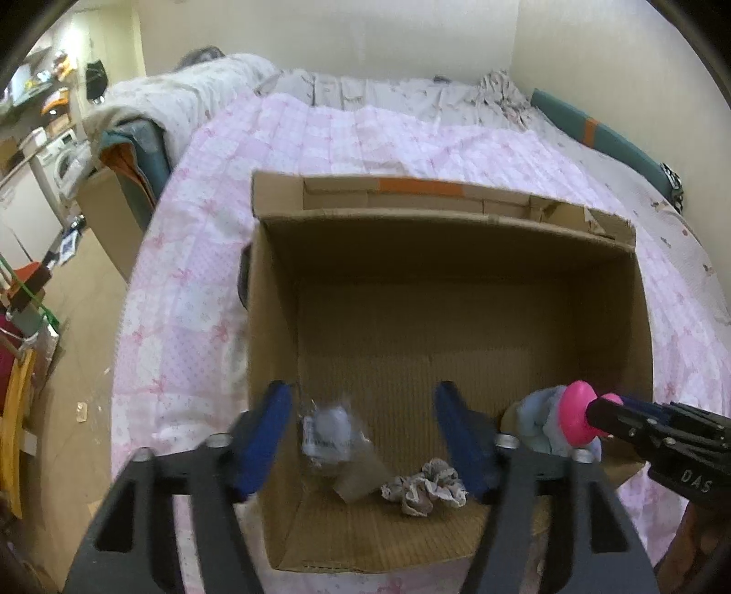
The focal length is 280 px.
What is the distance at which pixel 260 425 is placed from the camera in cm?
8.3

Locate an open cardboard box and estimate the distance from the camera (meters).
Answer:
(439, 256), 0.183 meters

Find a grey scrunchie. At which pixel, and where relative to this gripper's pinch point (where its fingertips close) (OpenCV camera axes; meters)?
[425,487], offset (0.038, 0.072, 0.013)

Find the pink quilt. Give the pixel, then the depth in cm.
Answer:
(192, 283), 27.6 cm

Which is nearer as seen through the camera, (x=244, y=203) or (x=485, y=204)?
(x=485, y=204)

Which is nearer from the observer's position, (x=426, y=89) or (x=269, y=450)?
(x=269, y=450)

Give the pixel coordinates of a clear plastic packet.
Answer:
(329, 432)

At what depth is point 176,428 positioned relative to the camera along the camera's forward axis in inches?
7.55

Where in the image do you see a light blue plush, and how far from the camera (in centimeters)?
[542, 423], 16.5 centimeters

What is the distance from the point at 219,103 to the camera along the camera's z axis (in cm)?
46.1

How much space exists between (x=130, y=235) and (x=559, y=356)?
3.088ft

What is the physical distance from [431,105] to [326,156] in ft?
2.11

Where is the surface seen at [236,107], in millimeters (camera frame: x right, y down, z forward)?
(-301, -486, 493)

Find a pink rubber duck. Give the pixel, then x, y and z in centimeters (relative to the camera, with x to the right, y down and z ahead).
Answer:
[578, 418], at (13.3, 6.6, 12.6)

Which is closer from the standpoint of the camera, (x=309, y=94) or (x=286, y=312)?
(x=286, y=312)

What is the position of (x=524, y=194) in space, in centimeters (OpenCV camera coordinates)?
(20.7, -14.8, 29.5)

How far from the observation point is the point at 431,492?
13.7 centimetres

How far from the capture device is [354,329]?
22.3 cm

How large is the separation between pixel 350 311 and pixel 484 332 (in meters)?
0.12

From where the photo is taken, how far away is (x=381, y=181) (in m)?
0.29

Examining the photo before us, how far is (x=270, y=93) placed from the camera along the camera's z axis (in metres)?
0.59

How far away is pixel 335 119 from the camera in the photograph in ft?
2.06

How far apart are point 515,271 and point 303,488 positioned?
24.4 cm
